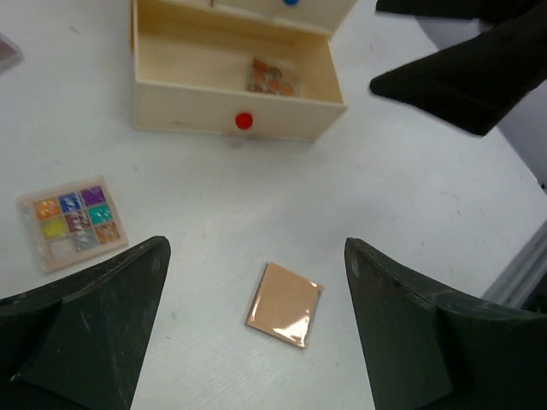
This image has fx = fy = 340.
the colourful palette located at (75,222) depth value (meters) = 0.302
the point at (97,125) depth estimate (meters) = 0.341
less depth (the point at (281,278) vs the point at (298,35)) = point at (281,278)
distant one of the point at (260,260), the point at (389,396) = point at (260,260)
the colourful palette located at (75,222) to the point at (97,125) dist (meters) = 0.105
